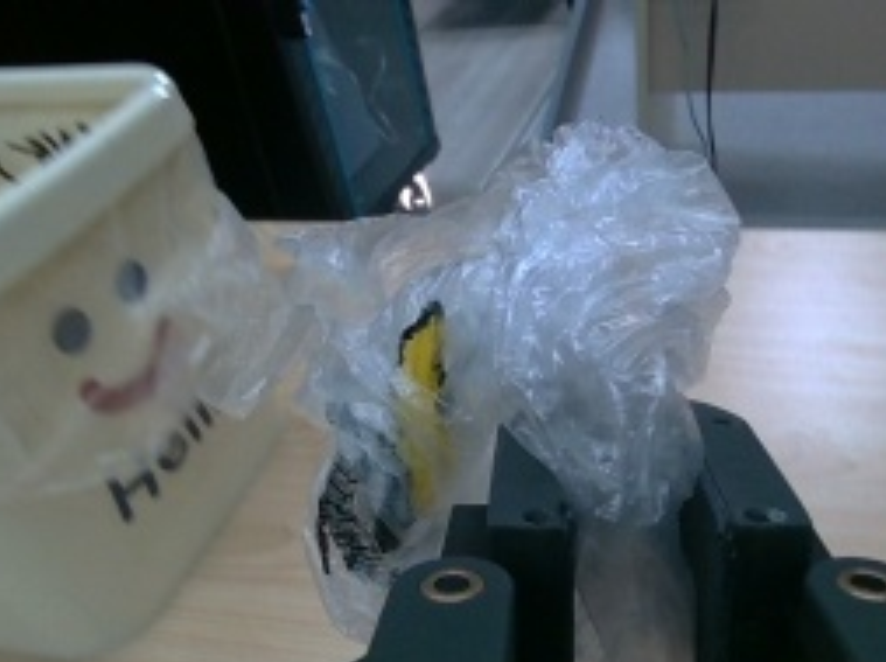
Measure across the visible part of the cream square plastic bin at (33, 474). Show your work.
Real size ≈ 20.9 cm
Opposite edges: (47, 71), (47, 653)
Size in the image = 653 - 71 = 582 px
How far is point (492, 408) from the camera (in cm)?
9.7
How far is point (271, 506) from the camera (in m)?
0.311
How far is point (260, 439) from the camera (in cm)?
32.2
